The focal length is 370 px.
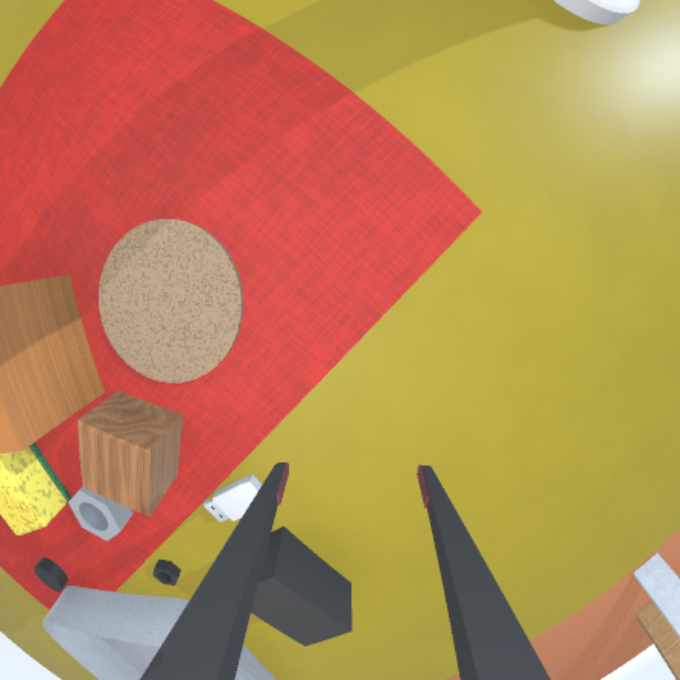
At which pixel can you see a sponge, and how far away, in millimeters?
[19,486], 167 millimeters

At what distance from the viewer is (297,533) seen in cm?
21.0

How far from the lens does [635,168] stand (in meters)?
0.153

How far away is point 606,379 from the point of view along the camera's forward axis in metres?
0.185

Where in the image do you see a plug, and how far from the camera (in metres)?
[233, 499], 0.193 metres

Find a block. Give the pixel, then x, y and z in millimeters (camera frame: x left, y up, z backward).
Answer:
(301, 592), at (23, -144, -175)

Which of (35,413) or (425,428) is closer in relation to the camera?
(35,413)

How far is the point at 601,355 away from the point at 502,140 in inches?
5.34

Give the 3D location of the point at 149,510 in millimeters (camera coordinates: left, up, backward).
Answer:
(98, -87, -157)

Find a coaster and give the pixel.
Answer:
(171, 300)

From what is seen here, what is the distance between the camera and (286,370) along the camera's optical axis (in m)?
0.183

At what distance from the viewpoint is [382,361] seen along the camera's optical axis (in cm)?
18.3

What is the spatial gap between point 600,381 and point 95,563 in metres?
0.412

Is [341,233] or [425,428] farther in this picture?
[425,428]

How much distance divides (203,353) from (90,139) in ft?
0.468

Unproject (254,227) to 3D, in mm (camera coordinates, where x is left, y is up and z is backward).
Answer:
(41, 54, -166)

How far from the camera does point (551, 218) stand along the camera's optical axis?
164 millimetres

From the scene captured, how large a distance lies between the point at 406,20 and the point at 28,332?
24.7 centimetres

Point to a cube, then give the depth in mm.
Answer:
(130, 451), 147 mm

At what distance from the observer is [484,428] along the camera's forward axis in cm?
19.2

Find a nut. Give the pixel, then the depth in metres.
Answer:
(95, 517), 0.198 metres

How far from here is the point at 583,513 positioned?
8.27 inches

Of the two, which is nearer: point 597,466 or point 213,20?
point 213,20
